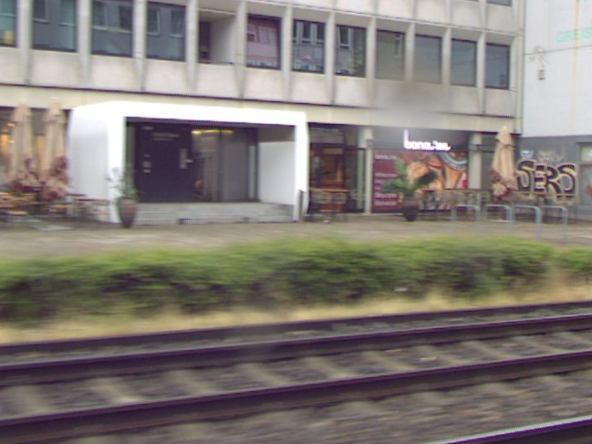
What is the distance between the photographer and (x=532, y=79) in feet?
124

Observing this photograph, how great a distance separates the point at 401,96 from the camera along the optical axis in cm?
3448

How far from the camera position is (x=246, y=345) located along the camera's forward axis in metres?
8.10

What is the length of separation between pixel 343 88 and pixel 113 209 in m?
11.6

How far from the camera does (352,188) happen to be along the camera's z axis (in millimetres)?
32967

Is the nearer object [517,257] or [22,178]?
[517,257]

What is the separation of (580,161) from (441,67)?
644cm

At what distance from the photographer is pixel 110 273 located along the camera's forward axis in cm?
871

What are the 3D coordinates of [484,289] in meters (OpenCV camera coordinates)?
(2.30, 0.79, 11.22)

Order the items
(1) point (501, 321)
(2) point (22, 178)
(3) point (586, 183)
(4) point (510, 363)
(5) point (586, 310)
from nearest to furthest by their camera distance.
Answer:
(4) point (510, 363), (1) point (501, 321), (5) point (586, 310), (2) point (22, 178), (3) point (586, 183)

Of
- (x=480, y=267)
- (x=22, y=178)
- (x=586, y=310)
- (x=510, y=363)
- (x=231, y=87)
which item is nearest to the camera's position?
(x=510, y=363)

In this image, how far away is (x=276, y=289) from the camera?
411 inches

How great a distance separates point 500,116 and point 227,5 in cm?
1341

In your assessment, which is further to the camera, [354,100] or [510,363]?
[354,100]

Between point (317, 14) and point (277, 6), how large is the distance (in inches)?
67.0

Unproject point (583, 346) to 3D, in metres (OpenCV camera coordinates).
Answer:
(2.53, 1.06, 8.19)

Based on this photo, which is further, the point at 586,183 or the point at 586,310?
the point at 586,183

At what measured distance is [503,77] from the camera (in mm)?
38994

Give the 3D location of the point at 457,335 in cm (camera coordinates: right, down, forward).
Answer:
(163, 111, 931)

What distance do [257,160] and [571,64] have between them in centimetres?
1394

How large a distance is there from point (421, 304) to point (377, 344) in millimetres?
1724

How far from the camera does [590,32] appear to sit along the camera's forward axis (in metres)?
35.2

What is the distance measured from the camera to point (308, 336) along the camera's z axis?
9.96m
